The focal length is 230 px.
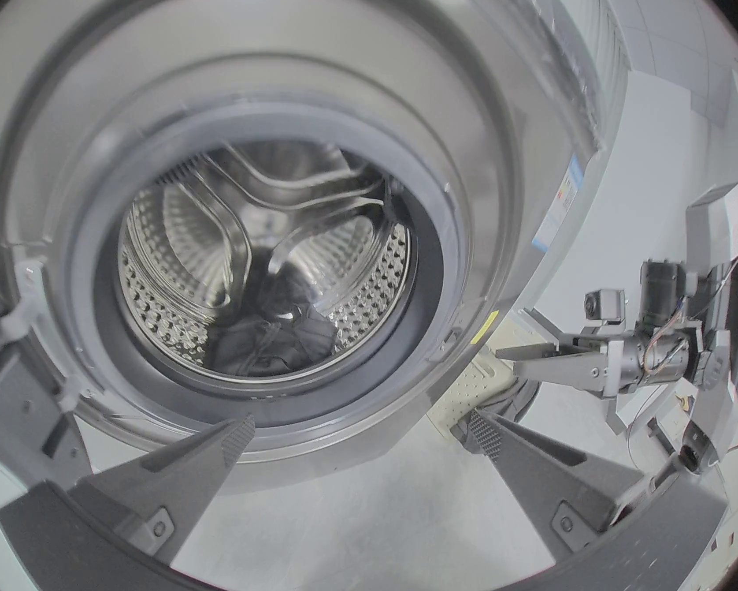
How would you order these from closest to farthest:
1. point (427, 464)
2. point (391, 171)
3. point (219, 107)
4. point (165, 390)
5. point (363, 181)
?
point (219, 107) < point (391, 171) < point (165, 390) < point (363, 181) < point (427, 464)

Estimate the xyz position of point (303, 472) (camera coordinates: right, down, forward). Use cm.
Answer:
(-12.4, 34.5, 36.5)

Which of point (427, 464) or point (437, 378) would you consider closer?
point (437, 378)

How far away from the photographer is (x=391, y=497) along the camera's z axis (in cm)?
45.4

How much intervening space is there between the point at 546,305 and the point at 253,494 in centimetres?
250.5

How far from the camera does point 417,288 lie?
24.7cm

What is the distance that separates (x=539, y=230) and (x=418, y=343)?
19.2 cm

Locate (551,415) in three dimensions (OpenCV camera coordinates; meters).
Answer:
(0.935, 0.600, 0.894)

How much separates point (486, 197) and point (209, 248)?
0.42 metres

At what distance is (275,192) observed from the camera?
0.34 metres

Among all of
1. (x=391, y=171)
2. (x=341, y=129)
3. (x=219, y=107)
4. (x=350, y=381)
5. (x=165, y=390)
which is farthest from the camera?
(x=350, y=381)

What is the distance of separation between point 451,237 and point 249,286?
39.6cm

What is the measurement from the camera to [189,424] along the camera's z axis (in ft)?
0.57

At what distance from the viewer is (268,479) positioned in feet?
1.06

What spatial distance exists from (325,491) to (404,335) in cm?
45.7

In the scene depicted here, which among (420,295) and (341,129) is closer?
(341,129)

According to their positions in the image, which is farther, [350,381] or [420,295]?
[350,381]

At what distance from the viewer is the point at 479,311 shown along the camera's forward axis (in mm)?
266

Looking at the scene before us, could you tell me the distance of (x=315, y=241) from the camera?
44.3 centimetres

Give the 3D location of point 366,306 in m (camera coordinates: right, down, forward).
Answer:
(-0.006, 0.023, 0.493)

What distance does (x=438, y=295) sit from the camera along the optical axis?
0.22m

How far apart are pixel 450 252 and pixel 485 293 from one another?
0.325 ft

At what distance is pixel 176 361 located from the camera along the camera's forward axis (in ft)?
0.67
